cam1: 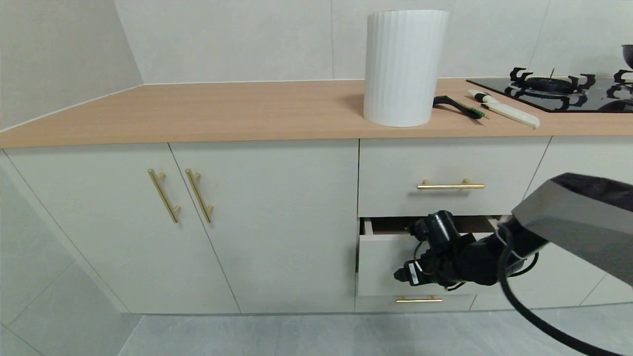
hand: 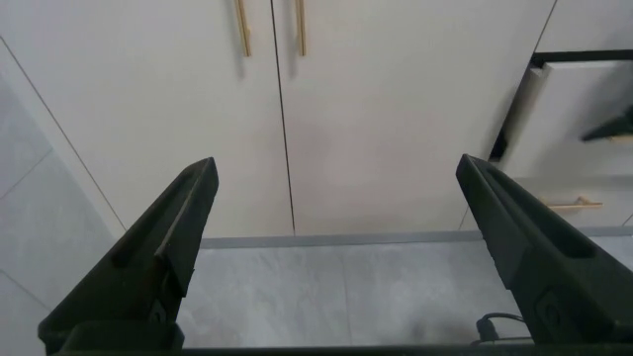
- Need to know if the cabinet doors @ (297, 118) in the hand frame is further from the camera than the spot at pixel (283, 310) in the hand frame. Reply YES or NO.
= NO
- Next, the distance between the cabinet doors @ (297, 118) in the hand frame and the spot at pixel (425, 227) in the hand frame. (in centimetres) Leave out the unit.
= 42.7
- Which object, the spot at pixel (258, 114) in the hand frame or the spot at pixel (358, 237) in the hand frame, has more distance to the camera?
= spot at pixel (358, 237) in the hand frame
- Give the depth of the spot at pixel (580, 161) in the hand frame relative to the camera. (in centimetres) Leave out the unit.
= 64.5
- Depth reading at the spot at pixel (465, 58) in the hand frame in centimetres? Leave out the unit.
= 50.3
